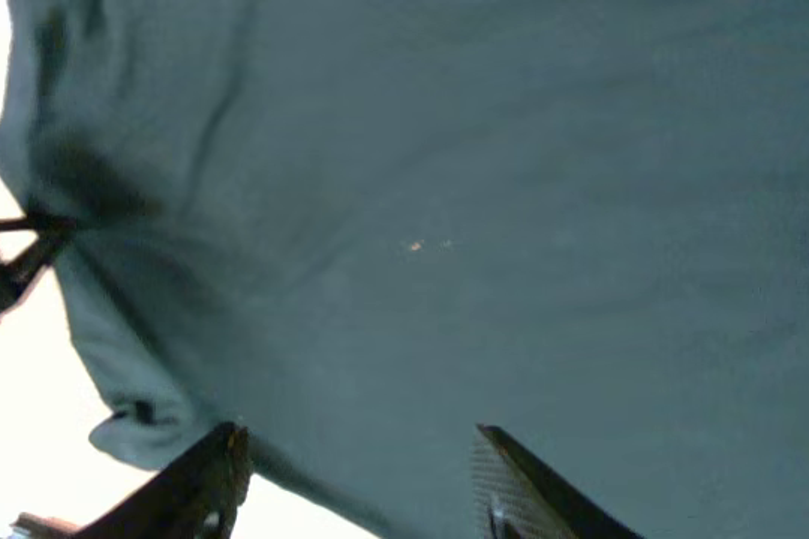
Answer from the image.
Input: How far must the fingertips go to be at the black cloth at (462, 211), in centimeters? Tell me briefly.
Output: About 19.3 centimetres straight-line.
